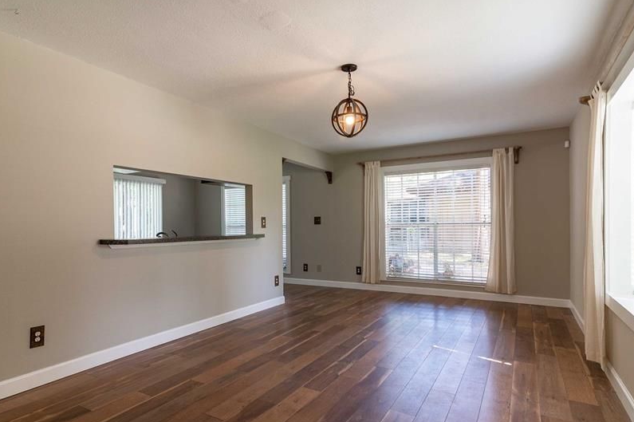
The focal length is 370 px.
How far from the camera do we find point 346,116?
9.56ft

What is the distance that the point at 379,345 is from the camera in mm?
3376

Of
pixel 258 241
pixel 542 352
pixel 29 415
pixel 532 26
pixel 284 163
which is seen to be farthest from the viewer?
pixel 284 163

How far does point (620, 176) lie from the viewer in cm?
290

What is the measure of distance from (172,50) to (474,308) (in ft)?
15.1

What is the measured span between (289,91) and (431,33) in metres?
1.44

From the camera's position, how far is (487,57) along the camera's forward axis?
2.95 metres

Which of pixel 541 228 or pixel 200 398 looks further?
pixel 541 228

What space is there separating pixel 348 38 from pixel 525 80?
189cm

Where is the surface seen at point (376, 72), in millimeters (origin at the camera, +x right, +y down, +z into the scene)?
(497, -1160, 3177)

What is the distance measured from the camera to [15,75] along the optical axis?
2.47m

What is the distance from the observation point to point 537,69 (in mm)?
3217

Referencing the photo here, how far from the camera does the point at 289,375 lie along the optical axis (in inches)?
106

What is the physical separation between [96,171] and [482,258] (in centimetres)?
512

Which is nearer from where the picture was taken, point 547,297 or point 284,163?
point 547,297

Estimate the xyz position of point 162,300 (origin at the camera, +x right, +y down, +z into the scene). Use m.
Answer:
(-1.49, 0.86, 3.44)

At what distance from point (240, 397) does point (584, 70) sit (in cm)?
375

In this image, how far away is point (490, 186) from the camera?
553 centimetres

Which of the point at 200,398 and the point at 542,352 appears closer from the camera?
the point at 200,398

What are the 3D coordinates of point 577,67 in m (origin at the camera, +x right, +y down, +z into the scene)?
(2.13, -1.17, 3.17)

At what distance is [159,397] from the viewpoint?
2.31 meters

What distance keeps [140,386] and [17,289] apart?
1063 millimetres

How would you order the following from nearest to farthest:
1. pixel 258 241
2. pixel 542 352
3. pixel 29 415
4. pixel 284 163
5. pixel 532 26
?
1. pixel 29 415
2. pixel 532 26
3. pixel 542 352
4. pixel 258 241
5. pixel 284 163
